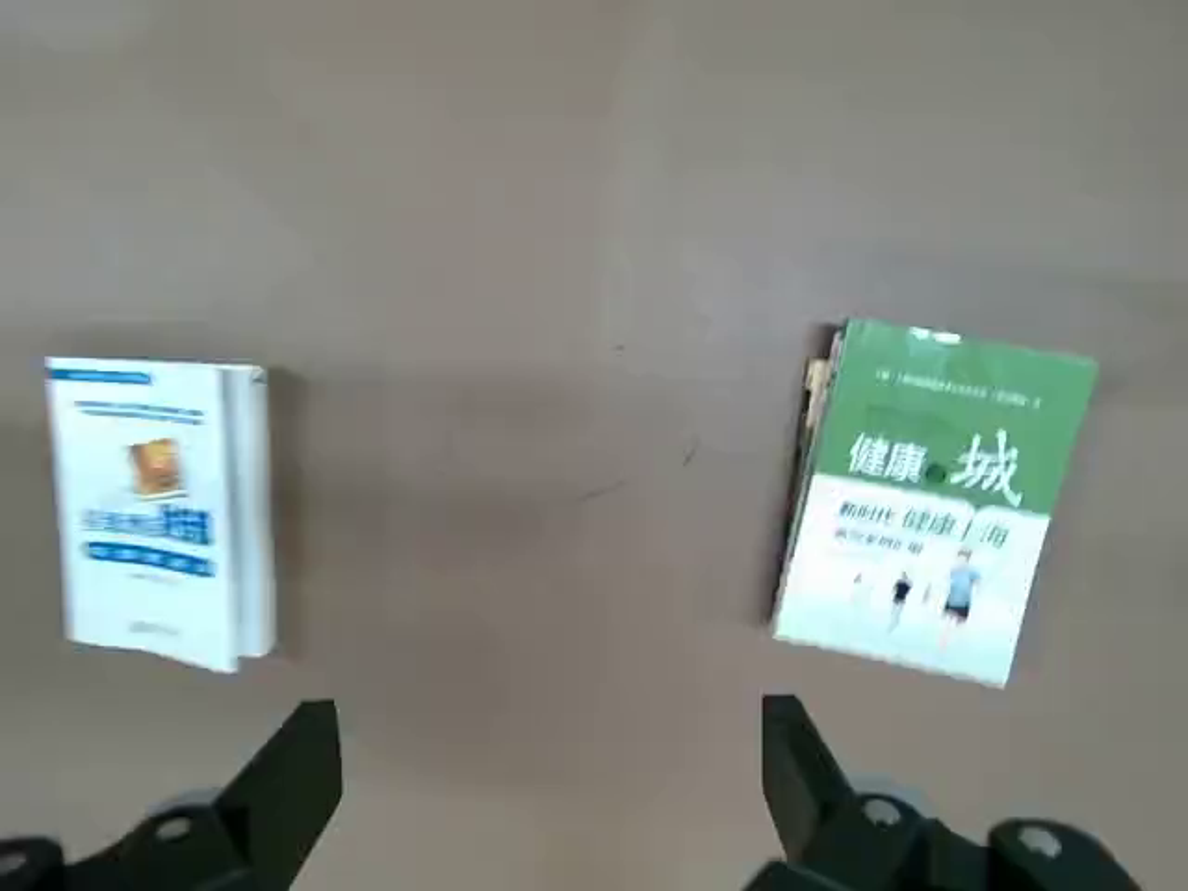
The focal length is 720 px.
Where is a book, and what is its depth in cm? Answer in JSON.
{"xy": [938, 435], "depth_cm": 50.5}
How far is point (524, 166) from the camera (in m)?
0.538
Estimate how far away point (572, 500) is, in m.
0.574
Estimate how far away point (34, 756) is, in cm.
64.3
